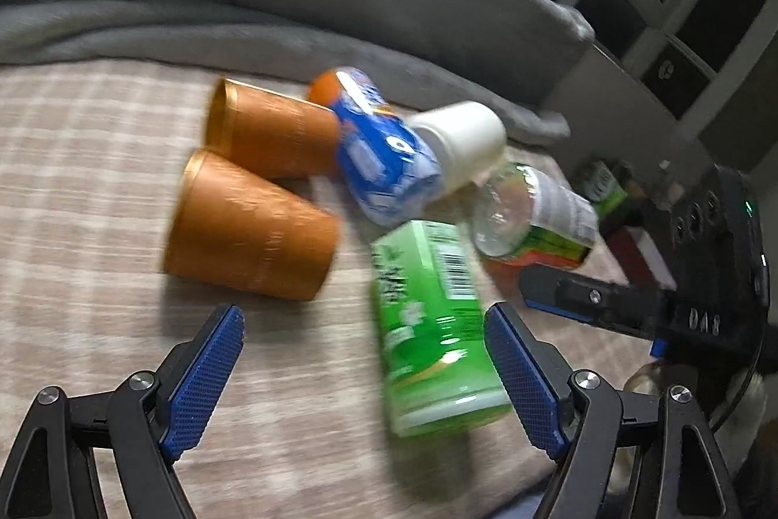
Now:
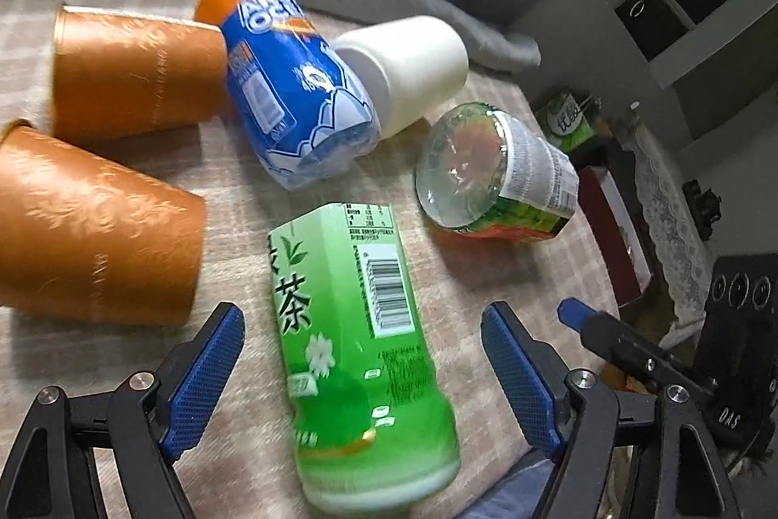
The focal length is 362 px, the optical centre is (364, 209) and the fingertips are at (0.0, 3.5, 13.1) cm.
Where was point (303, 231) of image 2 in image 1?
[399, 239]
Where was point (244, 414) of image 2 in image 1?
[348, 377]
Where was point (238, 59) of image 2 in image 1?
[344, 131]
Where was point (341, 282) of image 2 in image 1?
[427, 266]
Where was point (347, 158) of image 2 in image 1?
[423, 202]
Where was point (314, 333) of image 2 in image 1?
[409, 300]
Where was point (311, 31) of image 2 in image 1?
[393, 114]
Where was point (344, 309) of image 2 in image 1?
[428, 283]
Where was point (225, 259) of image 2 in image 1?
[337, 269]
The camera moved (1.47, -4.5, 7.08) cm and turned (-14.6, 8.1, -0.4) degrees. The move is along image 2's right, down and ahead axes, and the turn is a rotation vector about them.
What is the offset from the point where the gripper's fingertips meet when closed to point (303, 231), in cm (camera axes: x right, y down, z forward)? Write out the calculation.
Match in image 1: (399, 239)
Lens distortion: small
Without the rotation = (399, 239) rotated by (14.6, -8.1, 0.4) degrees = (348, 146)
Parallax in y = 146 - 231 = -85 px
Pixels from centre = 146 - 209 = -63 px
Depth = (focal length * move down - pixels from centre * move ahead) / parallax = (362 * (-4.5) - (-63) * 7.08) / (-85) = (-1629 - (-446.04)) / (-85) = -1182.96 / (-85) = 13.9 cm
Right of the camera = (x - centre x) * depth / focal length = (303 - 364) * 13.9 / 362 = -2.3 cm
Down from the camera = (y - centre y) * depth / focal length = (231 - 209) * 13.9 / 362 = 0.8 cm
Offset = (right, down, depth) - fingertips = (-2.3, 0.8, 13.9) - (0.0, 3.5, 13.1) = (-2.3, -2.7, 0.8) cm
Between the fingers? no
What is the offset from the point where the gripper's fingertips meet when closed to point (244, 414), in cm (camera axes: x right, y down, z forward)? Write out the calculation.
Match in image 1: (348, 377)
Lens distortion: too large to triangulate
Depth by eye: about 13.4 cm
Right of the camera: about -5.3 cm
Down from the camera: about 9.0 cm
Offset = (right, down, depth) - fingertips = (-5.3, 9.0, 13.4) - (0.0, 3.5, 13.1) = (-5.3, 5.5, 0.3) cm
Between the fingers? no
